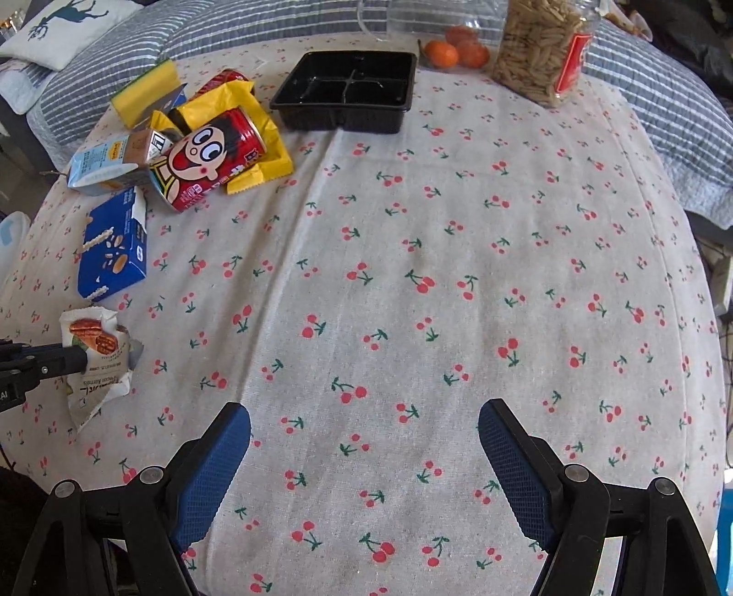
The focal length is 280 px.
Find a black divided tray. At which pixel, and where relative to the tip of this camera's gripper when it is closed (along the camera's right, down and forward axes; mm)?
(343, 96), offset (-23, -219, 106)

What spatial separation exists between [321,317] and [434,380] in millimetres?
75

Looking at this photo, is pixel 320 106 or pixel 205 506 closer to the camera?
pixel 205 506

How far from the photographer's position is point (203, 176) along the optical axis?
20.0 cm

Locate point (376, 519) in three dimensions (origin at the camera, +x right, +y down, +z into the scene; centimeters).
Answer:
(0.4, 11.2, 14.2)

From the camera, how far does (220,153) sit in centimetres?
19.8

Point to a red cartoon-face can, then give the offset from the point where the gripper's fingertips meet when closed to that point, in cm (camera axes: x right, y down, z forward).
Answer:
(205, 161), offset (-12.1, -14.4, 6.6)

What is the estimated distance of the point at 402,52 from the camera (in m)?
0.24

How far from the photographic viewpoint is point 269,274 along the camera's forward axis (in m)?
0.20

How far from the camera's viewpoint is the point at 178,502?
0.06m

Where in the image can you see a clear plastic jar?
(540, 50)

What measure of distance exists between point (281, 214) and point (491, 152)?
183 mm

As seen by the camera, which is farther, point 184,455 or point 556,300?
point 556,300

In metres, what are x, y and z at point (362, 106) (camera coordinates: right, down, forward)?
(-0.005, -0.154, 0.212)

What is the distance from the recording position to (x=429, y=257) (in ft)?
0.66

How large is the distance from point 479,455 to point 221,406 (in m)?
0.15

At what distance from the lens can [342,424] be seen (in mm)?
164

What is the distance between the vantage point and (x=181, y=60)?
0.36 meters

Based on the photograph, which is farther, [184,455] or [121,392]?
[121,392]

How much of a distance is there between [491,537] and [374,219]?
8.39 inches

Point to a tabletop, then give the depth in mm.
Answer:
[412,275], 196 mm
